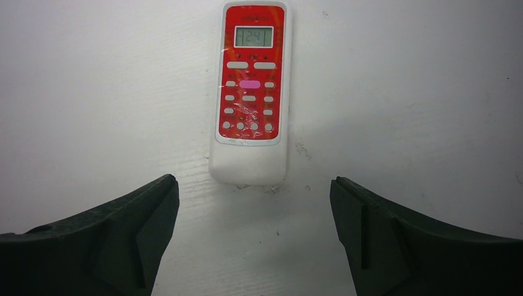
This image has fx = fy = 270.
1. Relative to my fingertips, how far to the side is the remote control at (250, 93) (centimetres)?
left: 0.3
